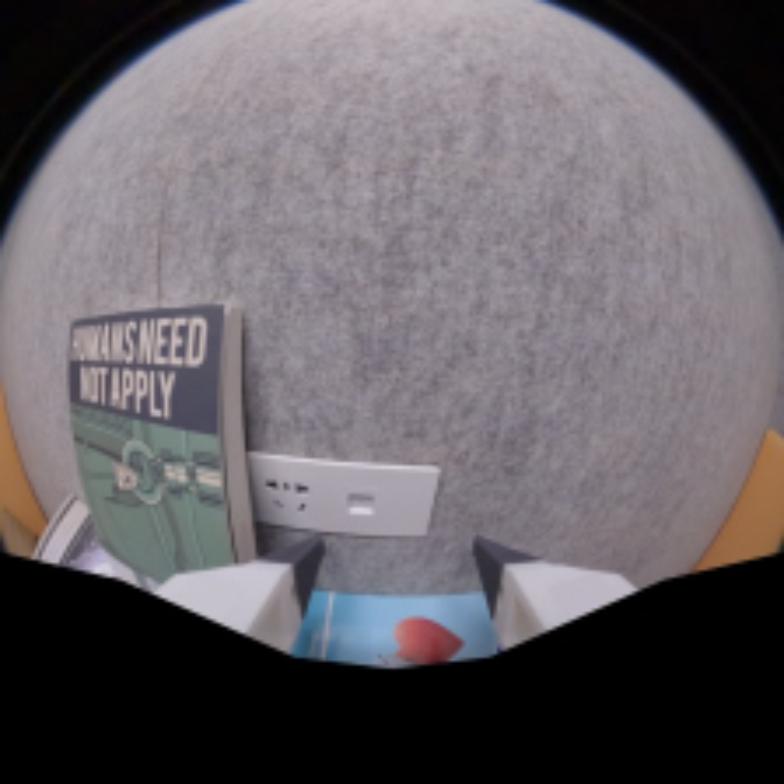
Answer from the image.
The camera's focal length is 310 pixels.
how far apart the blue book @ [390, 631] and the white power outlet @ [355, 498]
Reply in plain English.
Estimated: 109 mm.
